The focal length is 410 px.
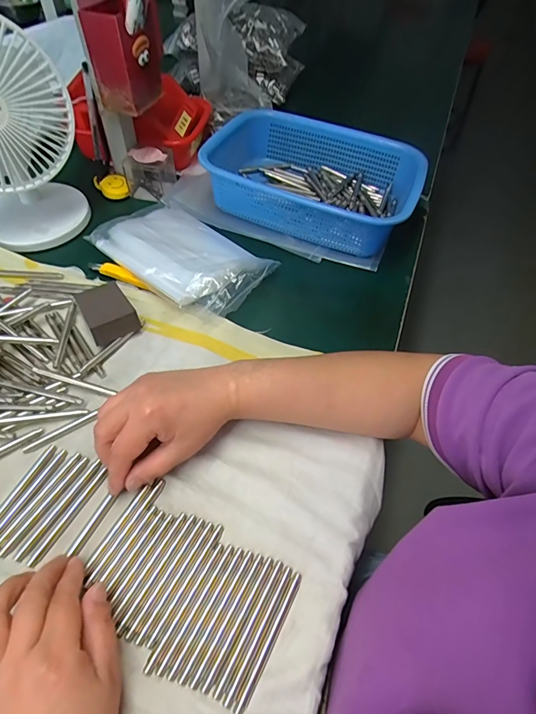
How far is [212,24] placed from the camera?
25.43 inches

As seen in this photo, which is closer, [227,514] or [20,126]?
[227,514]

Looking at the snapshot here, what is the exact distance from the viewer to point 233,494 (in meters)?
0.35

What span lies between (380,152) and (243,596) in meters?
0.59

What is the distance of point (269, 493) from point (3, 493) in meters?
0.23

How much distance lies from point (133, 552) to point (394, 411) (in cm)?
24.7

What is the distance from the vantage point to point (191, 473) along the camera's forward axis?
36.1cm

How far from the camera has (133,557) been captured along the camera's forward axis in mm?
319

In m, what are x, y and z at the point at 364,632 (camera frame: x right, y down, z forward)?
(0.066, 0.189, 0.278)

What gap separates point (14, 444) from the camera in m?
0.37

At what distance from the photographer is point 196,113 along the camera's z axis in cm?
70.7

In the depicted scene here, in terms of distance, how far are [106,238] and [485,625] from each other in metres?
0.53

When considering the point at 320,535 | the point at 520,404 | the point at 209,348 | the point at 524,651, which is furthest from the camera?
the point at 209,348

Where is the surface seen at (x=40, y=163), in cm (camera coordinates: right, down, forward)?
(-26.8, -22.8, 47.8)

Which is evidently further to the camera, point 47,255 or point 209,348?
point 47,255

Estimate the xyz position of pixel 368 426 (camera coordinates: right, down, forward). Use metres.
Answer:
(0.091, 0.063, 0.368)

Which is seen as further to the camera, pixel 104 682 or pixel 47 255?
pixel 47 255

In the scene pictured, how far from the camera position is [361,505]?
35.6 centimetres

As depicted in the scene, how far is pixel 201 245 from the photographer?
50.8 centimetres

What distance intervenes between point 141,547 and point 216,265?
301mm

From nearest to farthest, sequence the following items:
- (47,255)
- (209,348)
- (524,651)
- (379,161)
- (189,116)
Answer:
1. (524,651)
2. (209,348)
3. (47,255)
4. (379,161)
5. (189,116)

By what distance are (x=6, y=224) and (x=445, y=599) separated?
2.065 feet

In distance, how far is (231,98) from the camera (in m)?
0.72
